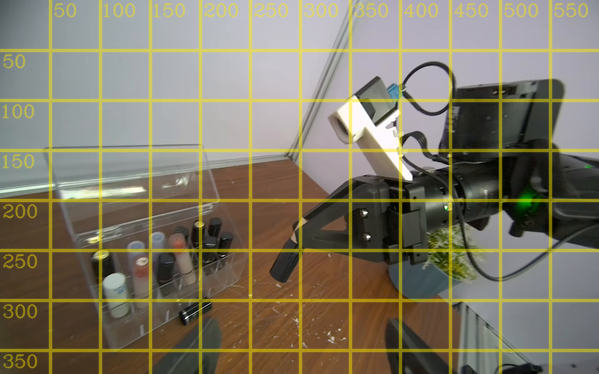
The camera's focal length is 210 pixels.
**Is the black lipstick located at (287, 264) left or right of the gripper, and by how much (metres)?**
0.012m left.

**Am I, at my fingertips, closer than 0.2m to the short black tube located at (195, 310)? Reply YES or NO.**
NO.

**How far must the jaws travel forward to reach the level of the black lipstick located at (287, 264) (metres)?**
Approx. 0.095m.

